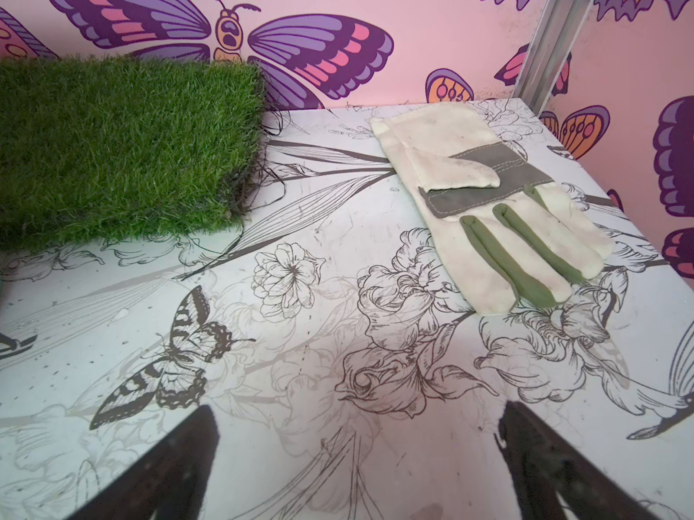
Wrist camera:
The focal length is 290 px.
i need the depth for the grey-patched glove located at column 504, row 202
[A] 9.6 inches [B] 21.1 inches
A
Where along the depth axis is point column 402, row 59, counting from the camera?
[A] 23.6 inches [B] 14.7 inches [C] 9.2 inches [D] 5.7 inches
B
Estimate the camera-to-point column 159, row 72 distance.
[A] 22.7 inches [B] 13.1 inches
B
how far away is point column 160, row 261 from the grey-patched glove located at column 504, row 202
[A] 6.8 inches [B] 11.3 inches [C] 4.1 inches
B
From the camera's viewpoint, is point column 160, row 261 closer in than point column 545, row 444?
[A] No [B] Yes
A
